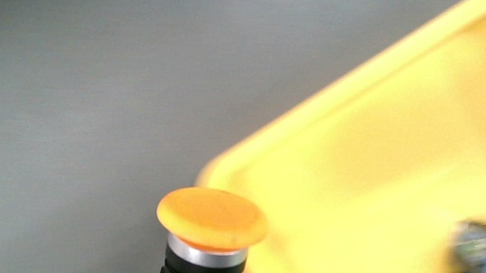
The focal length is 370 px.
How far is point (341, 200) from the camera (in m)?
0.293
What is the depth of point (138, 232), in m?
0.309
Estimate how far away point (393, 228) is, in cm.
30.1
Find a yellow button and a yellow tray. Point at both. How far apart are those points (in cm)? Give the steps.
Yellow button: pixel (211, 219), depth ≈ 12.4 cm
Yellow tray: pixel (364, 177), depth ≈ 28.8 cm
Offset in the image plane ≈ 12.3 cm
Depth offset = 28.8 - 12.4 = 16.4 cm
Total distance = √(offset in the image plane² + depth offset²) = √(12.3² + 16.4²) = 20.5 cm
